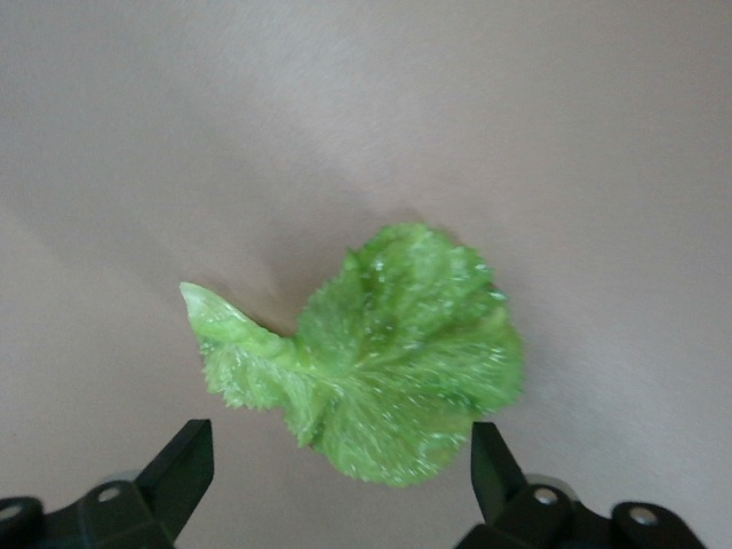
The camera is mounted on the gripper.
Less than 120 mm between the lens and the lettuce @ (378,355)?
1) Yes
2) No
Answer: 2
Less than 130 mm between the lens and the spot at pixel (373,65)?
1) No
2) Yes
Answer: 1
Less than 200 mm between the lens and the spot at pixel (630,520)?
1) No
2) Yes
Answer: 2
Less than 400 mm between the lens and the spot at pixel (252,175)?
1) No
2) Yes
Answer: 2
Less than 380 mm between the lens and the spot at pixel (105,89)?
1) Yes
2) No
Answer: 1
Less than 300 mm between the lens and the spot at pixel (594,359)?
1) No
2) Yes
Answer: 2
